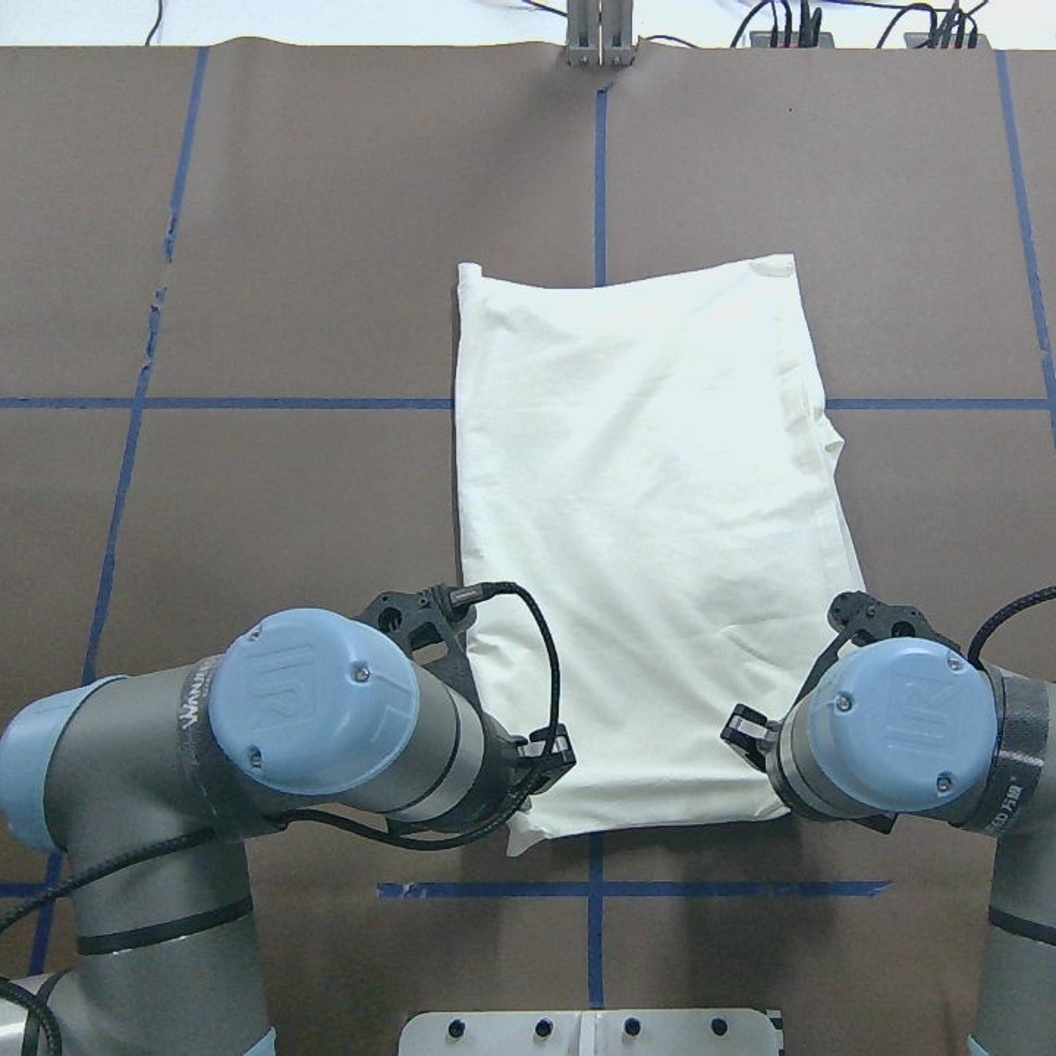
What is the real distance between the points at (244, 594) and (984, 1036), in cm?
62.2
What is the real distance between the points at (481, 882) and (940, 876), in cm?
34.1
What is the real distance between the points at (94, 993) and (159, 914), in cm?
4.3
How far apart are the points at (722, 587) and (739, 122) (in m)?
0.484
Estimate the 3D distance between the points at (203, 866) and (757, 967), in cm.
43.3
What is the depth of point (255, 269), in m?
0.942
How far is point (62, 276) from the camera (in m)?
0.936
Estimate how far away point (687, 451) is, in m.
0.876
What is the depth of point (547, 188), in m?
0.981
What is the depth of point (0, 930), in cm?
74.2
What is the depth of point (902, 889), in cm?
76.0
